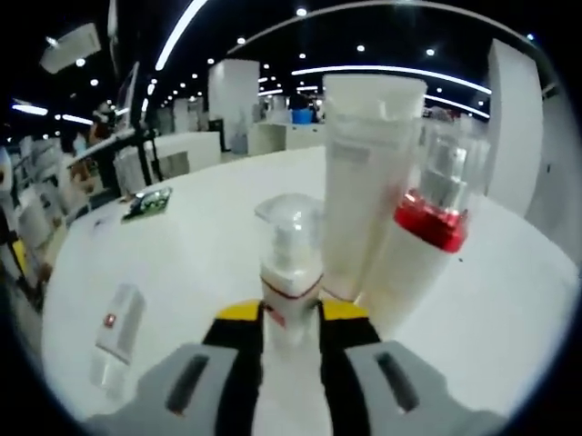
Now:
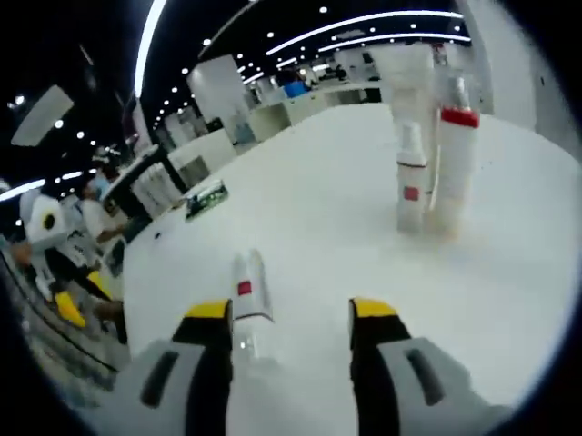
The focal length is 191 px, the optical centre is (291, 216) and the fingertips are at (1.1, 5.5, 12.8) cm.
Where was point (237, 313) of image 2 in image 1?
[100, 342]
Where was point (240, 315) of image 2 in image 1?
[101, 344]
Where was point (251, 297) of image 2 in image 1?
[112, 332]
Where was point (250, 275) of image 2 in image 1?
[120, 310]
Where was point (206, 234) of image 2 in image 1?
[133, 242]
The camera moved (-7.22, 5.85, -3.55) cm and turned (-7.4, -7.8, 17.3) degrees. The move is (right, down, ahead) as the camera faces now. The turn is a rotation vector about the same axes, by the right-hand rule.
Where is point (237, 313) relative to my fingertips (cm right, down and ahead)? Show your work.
In image 1: (100, 342)
Lens distortion: too large to triangulate
Depth by eye ≈ 14.1 cm
Right of the camera ≈ -4.5 cm
Down from the camera ≈ 8.2 cm
Offset = (right, down, depth) − fingertips = (-4.5, 8.2, 14.1) − (1.1, 5.5, 12.8) = (-5.6, 2.7, 1.3) cm
Between the fingers? no
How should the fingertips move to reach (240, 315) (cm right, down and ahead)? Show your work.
In image 1: (101, 344)
Lens distortion: too large to triangulate
Depth by eye ≈ 13.8 cm
Right of the camera ≈ -4.2 cm
Down from the camera ≈ 8.2 cm
Offset = (right, down, depth) − fingertips = (-4.2, 8.2, 13.8) − (1.1, 5.5, 12.8) = (-5.3, 2.7, 1.0) cm
Between the fingers? no
